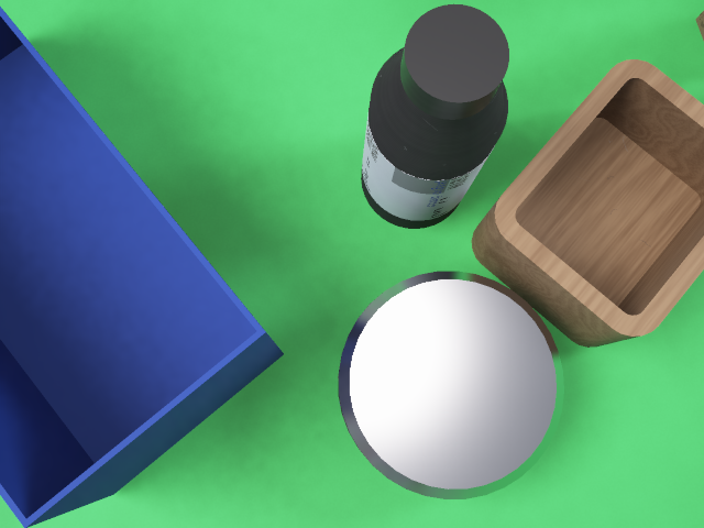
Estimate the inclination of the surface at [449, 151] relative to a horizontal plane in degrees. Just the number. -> 68
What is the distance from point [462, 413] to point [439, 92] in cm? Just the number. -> 12.4
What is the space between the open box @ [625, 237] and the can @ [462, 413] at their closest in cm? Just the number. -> 0.8
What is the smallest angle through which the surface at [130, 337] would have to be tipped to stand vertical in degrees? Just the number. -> 90
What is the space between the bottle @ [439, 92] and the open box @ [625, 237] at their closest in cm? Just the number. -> 1.2
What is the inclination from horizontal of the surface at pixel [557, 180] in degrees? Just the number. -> 0
